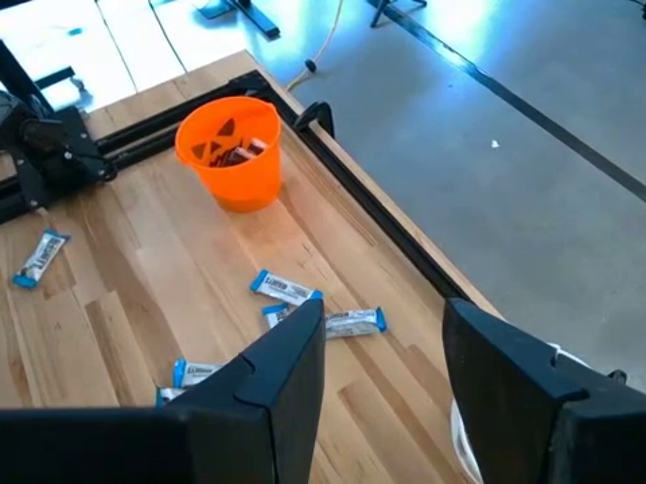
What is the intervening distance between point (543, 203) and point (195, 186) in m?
1.452

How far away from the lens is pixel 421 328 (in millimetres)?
552

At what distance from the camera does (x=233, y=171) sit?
0.588 m

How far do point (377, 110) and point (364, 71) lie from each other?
1.030 feet

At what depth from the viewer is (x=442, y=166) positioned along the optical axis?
1845mm

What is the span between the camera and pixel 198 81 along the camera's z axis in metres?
0.879

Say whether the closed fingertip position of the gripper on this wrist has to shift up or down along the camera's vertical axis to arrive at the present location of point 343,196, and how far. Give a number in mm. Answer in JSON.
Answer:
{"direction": "up", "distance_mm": 89}

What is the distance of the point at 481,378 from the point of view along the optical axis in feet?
0.263

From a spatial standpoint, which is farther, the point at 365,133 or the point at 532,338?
the point at 365,133

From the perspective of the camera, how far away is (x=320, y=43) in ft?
7.981

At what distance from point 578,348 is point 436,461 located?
1.142 meters

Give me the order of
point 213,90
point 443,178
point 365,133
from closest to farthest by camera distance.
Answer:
point 213,90, point 443,178, point 365,133

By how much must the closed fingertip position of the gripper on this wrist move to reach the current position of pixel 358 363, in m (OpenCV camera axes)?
(0.027, 0.131, 0.427)

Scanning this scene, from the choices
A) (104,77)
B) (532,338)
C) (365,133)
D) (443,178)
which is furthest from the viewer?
(104,77)

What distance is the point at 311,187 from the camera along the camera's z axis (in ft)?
2.300

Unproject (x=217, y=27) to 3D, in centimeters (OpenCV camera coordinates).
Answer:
(-62.5, -127.8, 262.4)

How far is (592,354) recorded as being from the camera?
52.97 inches

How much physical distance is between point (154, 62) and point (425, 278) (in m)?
2.332

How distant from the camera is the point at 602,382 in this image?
6.2 cm

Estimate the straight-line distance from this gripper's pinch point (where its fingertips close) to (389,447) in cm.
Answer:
43.0

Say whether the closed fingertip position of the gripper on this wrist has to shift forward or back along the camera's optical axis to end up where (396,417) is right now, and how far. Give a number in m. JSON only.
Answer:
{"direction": "forward", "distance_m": 0.387}

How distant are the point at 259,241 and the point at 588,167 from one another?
168.2cm

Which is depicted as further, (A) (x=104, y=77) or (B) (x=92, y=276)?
(A) (x=104, y=77)

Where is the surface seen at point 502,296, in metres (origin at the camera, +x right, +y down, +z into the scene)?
(0.629, 0.190, 1.487)

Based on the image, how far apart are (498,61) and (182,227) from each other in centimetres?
212.2

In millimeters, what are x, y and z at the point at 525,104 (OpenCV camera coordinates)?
(968, -659, 2018)
